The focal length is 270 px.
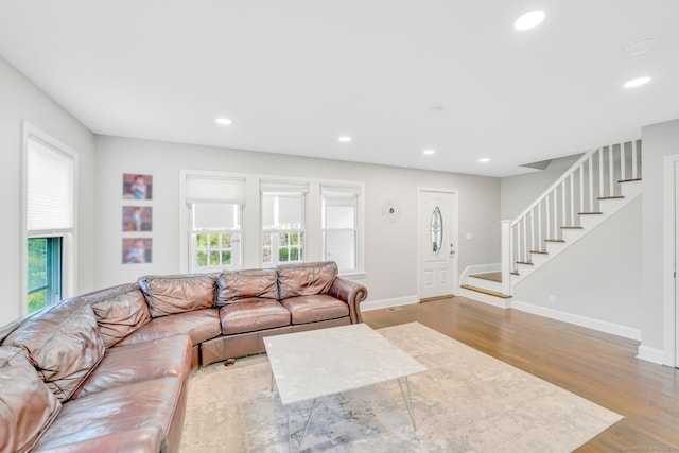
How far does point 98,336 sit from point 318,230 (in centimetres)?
289

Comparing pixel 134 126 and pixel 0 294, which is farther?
pixel 134 126

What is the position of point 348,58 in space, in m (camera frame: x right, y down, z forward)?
(0.06, -1.11, 1.81)

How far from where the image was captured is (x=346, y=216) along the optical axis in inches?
187

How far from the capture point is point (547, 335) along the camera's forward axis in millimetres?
3562

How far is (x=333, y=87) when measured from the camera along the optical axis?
2.18 m

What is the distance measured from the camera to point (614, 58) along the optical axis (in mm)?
1791

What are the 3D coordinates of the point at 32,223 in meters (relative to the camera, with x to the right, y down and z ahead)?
(-2.46, -0.03, 2.18)

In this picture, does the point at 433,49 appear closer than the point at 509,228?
Yes

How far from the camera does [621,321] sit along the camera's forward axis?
3564mm

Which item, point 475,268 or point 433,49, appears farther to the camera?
point 475,268

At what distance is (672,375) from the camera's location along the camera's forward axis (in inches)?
103

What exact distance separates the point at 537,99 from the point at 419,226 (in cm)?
314

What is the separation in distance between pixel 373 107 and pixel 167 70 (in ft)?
5.50

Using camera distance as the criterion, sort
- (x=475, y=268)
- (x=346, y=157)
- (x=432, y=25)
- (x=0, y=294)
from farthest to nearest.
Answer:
1. (x=475, y=268)
2. (x=346, y=157)
3. (x=0, y=294)
4. (x=432, y=25)

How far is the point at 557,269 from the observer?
423cm

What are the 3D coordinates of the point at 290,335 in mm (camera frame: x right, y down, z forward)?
(-445, 986, 2455)

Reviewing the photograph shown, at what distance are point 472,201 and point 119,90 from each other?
5977 millimetres

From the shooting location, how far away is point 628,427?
6.31ft

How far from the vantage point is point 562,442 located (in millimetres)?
1775

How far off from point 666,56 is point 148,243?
508 centimetres

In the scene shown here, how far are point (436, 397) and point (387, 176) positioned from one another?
3.59 metres

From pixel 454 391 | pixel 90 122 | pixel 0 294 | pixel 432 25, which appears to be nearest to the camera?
pixel 432 25
